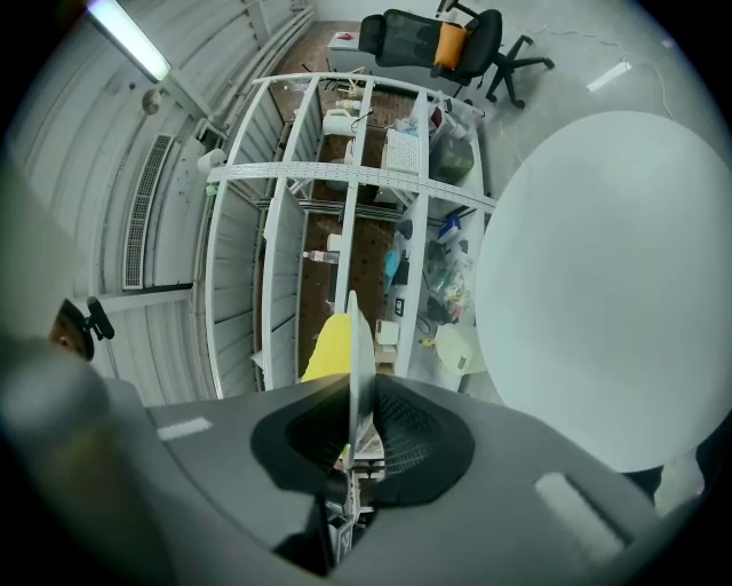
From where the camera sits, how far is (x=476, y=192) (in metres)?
0.937

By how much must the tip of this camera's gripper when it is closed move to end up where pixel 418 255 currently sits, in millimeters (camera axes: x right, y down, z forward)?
(291, -251, 844)

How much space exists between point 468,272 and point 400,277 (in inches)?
18.22

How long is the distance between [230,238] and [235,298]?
45.2cm

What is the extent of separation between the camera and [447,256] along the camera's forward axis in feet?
4.244

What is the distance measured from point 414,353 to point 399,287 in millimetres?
748

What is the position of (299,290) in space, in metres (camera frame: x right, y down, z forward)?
(-0.602, -0.003, 1.448)

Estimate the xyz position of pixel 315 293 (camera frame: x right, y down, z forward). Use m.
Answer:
(-0.483, 0.028, 1.537)

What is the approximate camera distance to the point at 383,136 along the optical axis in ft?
4.638

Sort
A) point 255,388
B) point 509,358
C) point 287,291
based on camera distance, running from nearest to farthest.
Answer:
point 509,358 < point 287,291 < point 255,388

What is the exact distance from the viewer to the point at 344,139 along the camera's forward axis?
1.407 metres

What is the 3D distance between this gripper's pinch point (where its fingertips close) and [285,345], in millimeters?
1324

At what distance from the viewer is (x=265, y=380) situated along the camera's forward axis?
0.911 meters

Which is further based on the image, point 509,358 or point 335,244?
point 335,244

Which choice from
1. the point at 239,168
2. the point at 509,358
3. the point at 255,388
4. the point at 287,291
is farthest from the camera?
the point at 255,388

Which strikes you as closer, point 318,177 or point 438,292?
point 318,177

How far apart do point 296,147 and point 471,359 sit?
1632 mm

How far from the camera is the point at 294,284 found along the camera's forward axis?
1414 mm

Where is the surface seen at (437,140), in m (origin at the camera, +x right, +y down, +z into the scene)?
(0.514, -1.114, 0.989)

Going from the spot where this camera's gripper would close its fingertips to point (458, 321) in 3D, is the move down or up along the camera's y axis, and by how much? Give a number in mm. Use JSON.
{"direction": "down", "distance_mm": 154}

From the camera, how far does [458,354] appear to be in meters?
0.764

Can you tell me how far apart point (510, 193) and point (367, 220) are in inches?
53.31

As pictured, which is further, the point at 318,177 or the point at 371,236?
the point at 371,236

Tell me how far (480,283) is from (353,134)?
1.306m

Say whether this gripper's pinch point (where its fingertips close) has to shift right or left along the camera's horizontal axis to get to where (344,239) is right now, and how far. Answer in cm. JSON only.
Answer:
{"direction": "left", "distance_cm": 11.6}

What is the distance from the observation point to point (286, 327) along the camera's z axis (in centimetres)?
124.8

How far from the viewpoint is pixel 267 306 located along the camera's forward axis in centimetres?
87.6
